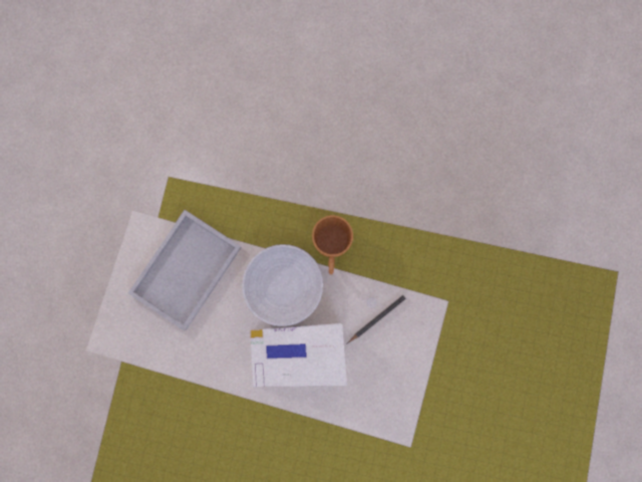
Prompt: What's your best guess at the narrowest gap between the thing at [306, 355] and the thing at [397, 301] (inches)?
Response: 0.3

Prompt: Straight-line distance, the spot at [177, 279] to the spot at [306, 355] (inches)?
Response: 11.4

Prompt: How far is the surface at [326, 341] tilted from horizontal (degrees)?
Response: 25

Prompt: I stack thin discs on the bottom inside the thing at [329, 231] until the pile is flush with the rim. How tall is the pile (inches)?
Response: 2.5

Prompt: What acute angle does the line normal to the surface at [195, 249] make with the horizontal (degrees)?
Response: 90

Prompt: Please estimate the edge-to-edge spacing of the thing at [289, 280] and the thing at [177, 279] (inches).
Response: 1.5

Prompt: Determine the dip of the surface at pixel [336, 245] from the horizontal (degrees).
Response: 1

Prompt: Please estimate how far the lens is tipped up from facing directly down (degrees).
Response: 7

